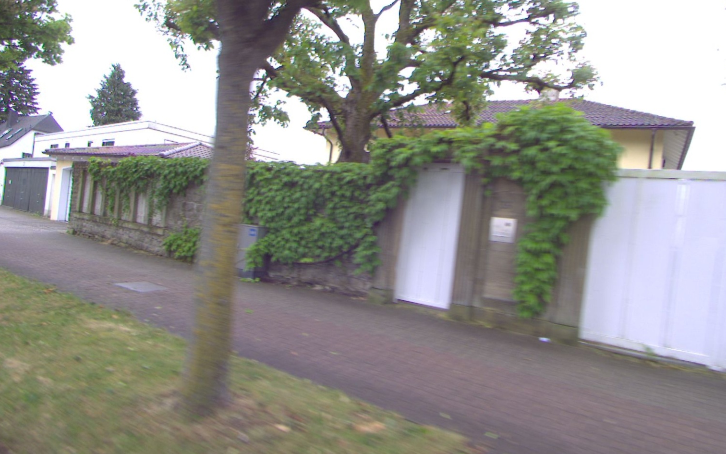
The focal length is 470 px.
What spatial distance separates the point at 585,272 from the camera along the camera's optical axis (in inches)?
227

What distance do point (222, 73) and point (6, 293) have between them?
535 centimetres

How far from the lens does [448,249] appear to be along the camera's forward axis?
7.21m

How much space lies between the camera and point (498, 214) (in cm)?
658

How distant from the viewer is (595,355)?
5548 millimetres

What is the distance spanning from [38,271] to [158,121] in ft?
85.6

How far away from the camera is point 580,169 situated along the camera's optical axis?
5.71 metres

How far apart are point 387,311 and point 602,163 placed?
3470 mm

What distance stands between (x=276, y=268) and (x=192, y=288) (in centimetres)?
197

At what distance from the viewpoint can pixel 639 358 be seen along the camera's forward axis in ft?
18.0

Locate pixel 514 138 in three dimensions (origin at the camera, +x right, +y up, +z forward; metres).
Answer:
(2.09, 1.17, 6.45)

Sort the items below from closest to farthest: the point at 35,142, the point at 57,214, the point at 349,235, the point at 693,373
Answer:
the point at 693,373, the point at 349,235, the point at 57,214, the point at 35,142

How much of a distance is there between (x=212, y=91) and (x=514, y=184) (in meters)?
4.59

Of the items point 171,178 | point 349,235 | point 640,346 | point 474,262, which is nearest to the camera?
point 640,346

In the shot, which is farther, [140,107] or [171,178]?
[140,107]

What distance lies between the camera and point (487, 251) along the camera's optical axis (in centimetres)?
660

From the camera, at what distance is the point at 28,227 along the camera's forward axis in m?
16.0

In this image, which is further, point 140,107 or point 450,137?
point 140,107

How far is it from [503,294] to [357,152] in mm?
5488

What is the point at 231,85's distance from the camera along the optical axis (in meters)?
3.00

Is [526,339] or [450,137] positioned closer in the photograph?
[526,339]

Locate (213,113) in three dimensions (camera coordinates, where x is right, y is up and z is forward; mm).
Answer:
(-928, 679, 3034)

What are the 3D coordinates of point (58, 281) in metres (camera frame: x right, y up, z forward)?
(-4.50, -0.79, 7.28)
